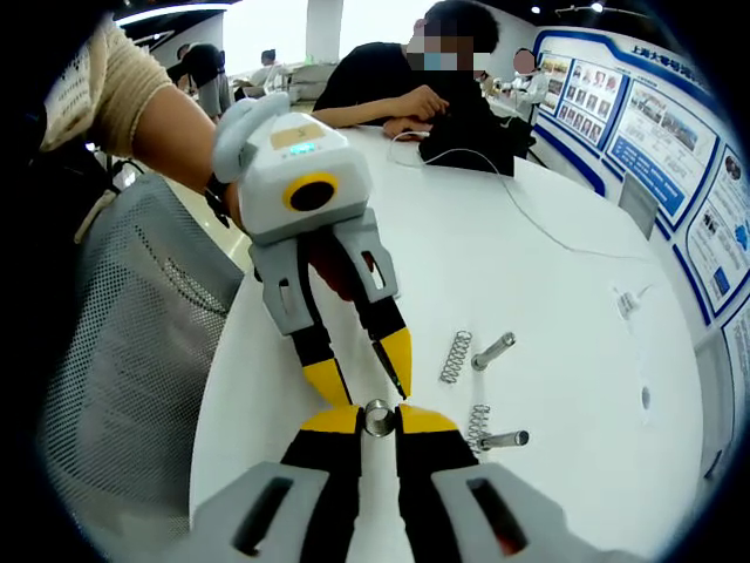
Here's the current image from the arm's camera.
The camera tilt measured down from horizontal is 53 degrees.
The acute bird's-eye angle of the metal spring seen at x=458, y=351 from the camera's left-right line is 62 degrees.
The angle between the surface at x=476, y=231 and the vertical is 90 degrees.
